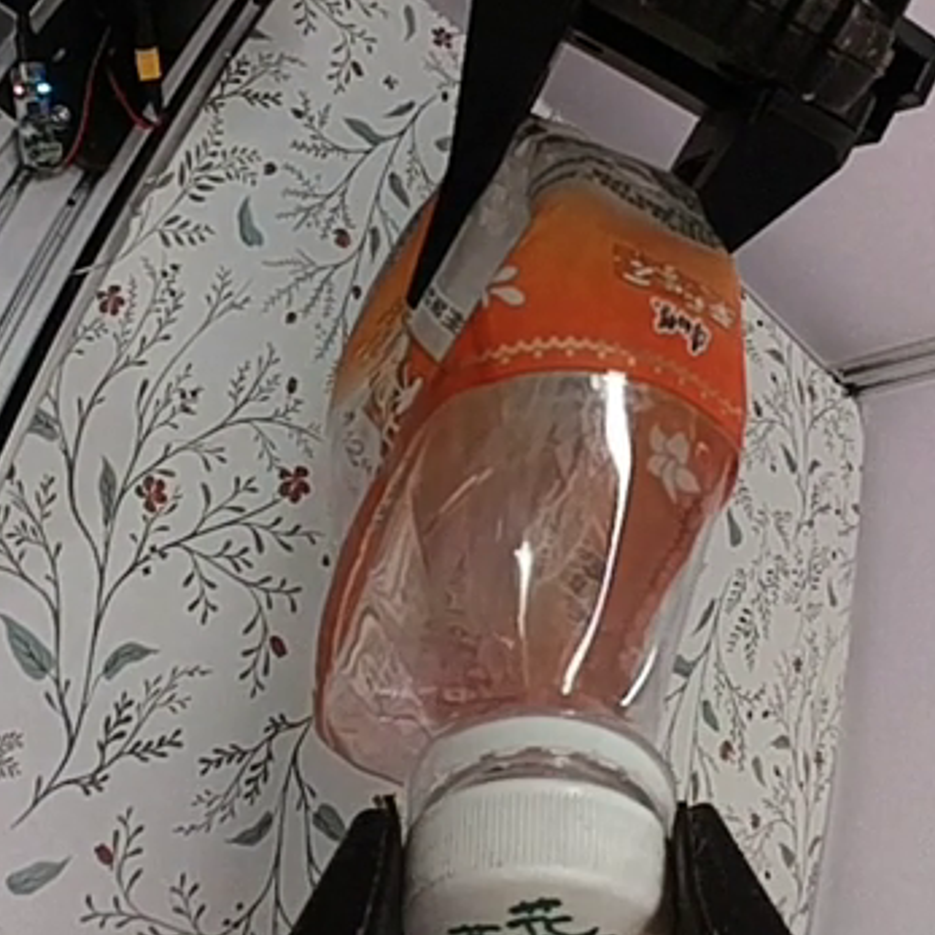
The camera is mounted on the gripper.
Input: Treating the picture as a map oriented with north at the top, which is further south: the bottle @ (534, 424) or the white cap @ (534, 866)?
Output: The white cap.
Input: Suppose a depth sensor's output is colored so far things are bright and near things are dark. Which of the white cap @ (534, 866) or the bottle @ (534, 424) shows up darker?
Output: The white cap.
